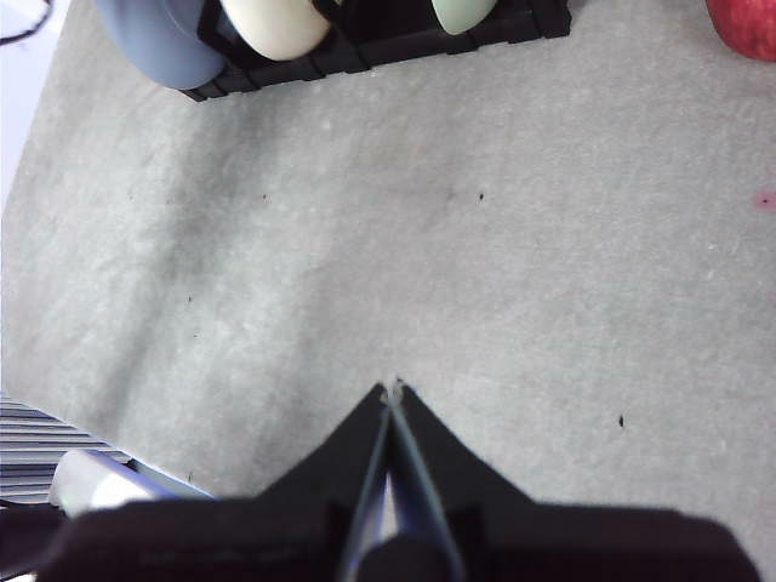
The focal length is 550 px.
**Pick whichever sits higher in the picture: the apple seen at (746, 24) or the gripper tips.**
the apple seen at (746, 24)

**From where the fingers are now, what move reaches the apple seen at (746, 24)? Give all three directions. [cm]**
16.6 centimetres right, 9.6 centimetres up and 18.4 centimetres forward

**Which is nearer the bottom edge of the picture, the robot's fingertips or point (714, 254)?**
the robot's fingertips

